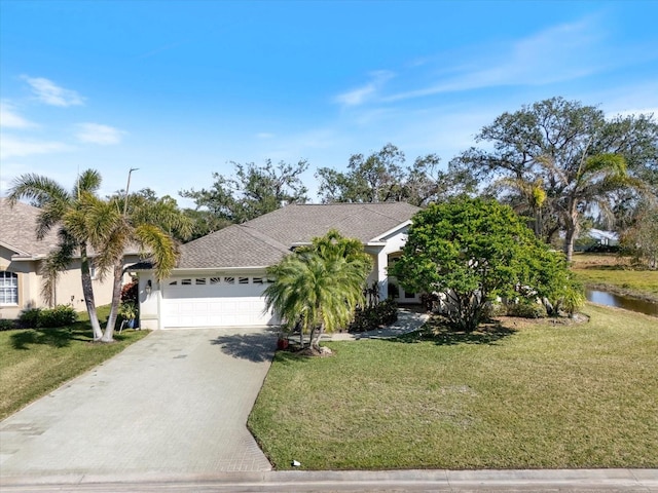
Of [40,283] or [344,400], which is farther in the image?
[40,283]

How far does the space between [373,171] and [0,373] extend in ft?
109

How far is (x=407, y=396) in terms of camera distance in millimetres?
9383

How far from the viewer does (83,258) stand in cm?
1412

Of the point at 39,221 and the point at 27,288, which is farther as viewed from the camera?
the point at 27,288

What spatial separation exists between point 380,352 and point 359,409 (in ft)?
14.3

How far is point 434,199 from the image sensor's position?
3975cm

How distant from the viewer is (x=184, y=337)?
15383mm

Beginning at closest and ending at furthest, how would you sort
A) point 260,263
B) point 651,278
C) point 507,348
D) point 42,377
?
1. point 42,377
2. point 507,348
3. point 260,263
4. point 651,278

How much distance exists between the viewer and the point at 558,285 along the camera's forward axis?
1371cm

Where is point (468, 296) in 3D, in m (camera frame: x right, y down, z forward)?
(4.81, 1.72, 15.23)

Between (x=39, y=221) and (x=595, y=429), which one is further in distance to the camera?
(x=39, y=221)

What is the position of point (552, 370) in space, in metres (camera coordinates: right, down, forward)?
(5.59, 3.10, 11.03)

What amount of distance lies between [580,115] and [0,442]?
4579 centimetres

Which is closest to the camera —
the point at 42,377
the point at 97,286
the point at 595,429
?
the point at 595,429

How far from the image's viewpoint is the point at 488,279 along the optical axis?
551 inches

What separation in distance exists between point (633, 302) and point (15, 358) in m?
28.3

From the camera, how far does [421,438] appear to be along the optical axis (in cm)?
745

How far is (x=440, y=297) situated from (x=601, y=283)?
20.6 meters

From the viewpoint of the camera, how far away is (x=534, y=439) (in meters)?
7.32

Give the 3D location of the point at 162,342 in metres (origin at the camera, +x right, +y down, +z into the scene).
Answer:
(-5.54, 3.21, 14.73)

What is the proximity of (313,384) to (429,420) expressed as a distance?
10.1 feet

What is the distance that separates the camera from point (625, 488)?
19.8 ft
